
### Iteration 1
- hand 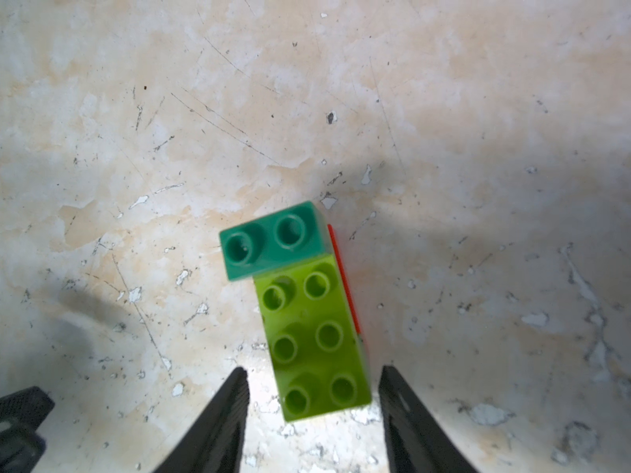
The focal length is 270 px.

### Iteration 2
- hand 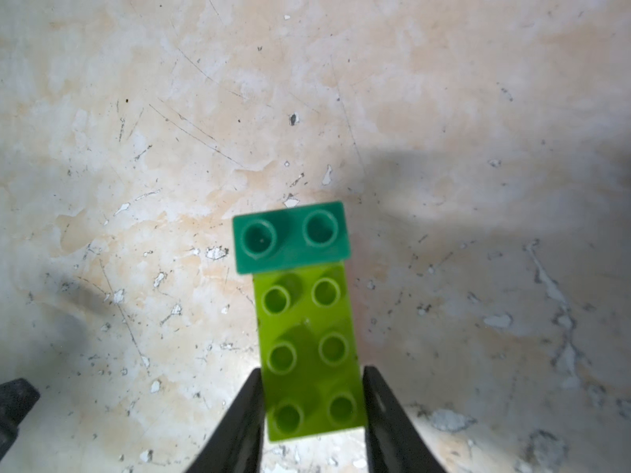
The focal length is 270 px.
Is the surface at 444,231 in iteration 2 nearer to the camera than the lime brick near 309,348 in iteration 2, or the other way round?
The lime brick near 309,348 in iteration 2
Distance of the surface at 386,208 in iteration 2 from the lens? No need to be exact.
5 in
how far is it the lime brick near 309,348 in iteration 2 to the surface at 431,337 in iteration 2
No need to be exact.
3 in
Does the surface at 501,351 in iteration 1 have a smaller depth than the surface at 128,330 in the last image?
Yes
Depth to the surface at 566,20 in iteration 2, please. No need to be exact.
5 in
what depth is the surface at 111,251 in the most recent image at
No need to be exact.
7 in
